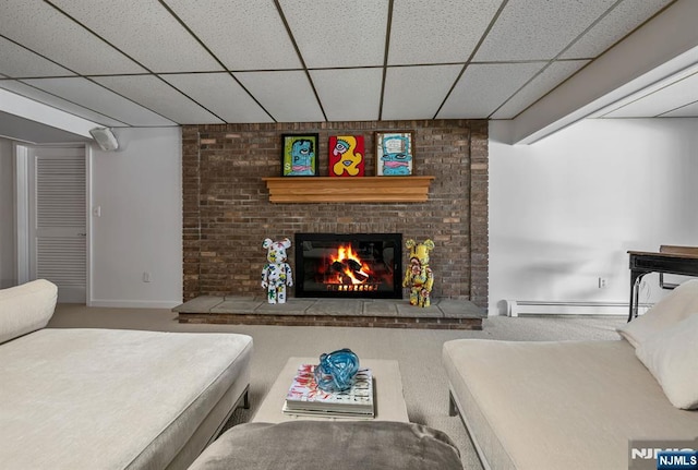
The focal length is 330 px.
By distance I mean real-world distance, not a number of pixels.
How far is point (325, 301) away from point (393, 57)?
102 inches

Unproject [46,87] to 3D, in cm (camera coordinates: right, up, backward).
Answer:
(-268, 130, -296)

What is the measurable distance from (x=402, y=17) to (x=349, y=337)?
8.36ft

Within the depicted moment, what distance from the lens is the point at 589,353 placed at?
1.56 meters

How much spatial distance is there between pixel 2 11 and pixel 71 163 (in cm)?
298

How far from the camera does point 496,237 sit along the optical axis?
3.92m

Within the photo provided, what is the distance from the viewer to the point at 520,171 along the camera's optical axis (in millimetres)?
3879

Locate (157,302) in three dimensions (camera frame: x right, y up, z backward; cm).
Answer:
(-239, -84, -417)

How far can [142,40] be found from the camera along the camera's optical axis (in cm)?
219

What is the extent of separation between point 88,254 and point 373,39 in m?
4.26

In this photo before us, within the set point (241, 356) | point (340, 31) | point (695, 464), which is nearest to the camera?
point (695, 464)

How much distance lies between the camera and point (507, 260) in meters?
3.91

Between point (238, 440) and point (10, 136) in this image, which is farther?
point (10, 136)

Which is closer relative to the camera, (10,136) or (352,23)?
(352,23)

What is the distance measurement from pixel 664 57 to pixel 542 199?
2.08 meters

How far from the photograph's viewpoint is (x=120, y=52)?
92.4 inches

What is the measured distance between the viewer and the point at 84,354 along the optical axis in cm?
151

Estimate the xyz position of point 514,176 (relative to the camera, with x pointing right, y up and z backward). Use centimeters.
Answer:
(192, 68, -389)

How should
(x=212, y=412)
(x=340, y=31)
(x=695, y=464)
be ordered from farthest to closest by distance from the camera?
1. (x=340, y=31)
2. (x=212, y=412)
3. (x=695, y=464)

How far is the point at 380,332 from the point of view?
10.8 feet

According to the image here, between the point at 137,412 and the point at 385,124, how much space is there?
3.58 metres

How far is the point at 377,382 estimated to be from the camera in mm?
1491

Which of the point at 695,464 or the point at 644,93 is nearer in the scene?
the point at 695,464
